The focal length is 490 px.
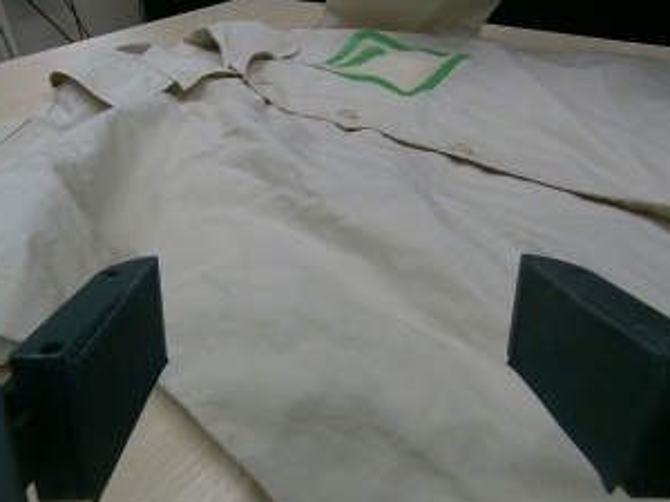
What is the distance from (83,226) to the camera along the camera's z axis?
7.35 inches

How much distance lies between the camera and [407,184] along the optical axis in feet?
0.81

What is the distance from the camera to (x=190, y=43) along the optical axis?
0.42 meters

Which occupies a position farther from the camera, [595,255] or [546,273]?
[595,255]

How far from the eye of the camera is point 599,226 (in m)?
0.22

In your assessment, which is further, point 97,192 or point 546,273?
point 97,192

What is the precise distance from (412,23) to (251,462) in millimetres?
420

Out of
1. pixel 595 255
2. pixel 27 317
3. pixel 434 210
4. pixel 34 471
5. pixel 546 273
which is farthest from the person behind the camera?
pixel 434 210

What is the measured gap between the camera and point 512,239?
0.21 m

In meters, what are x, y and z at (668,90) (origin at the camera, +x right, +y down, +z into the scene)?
(0.226, -0.109, 0.344)

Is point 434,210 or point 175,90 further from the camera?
point 175,90

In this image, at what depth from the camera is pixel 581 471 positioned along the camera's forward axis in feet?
0.43

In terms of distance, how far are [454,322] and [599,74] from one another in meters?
0.29

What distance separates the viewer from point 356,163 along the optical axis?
0.863ft

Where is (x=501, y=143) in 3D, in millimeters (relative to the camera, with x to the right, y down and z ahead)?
(94, -61, 282)

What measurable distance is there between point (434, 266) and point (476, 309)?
2.6 centimetres

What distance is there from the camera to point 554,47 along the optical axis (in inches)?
17.04

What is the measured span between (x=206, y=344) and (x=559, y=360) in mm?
113

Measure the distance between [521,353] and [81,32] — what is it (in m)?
1.81

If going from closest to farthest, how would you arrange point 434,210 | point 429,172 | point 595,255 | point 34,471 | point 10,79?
point 34,471
point 595,255
point 434,210
point 429,172
point 10,79

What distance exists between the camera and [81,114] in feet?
1.03

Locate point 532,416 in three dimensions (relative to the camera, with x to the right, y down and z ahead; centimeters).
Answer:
(5.7, 4.8, 14.5)

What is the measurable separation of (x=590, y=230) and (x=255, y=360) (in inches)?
6.05
